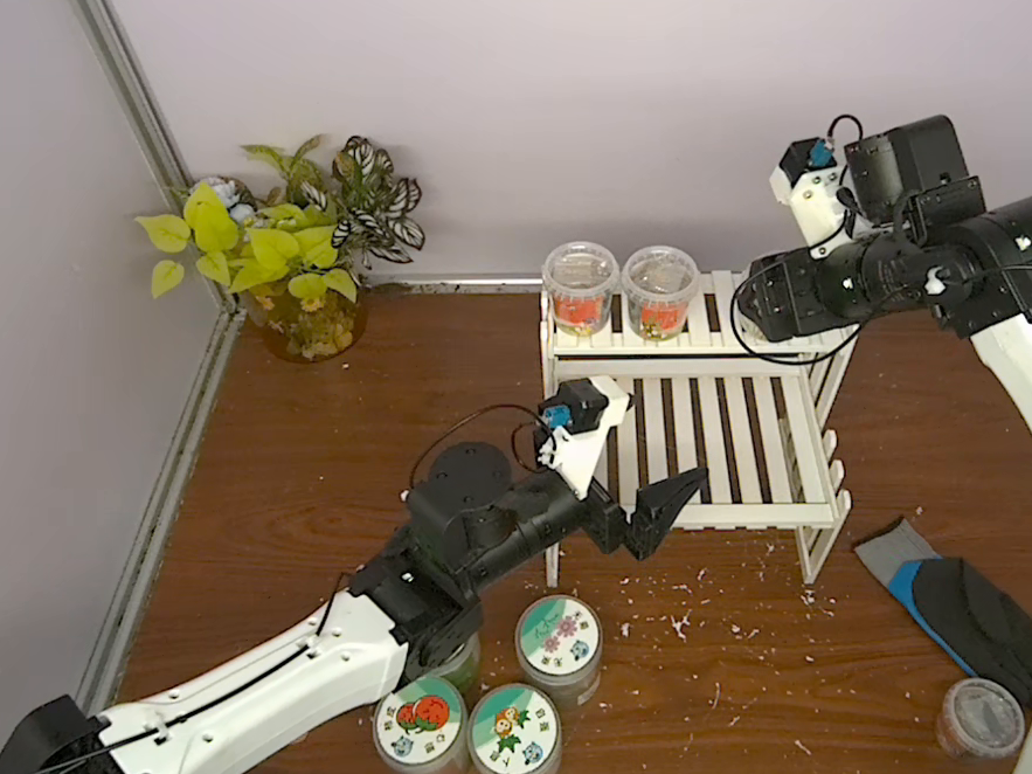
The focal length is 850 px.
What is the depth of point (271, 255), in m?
0.960
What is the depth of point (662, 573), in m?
0.945
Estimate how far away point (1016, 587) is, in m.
0.931
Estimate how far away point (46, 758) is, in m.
0.426
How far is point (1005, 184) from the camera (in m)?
1.122
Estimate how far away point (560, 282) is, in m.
0.761
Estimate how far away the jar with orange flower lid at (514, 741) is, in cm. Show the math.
Opposite edges: (466, 741), (561, 741)
Actual size ~ 8.5 cm
Size in the image = 561 - 466 = 95 px
Depth = focal length * actual size / size in the image = 850 * 8.5 / 95 = 76.1 cm
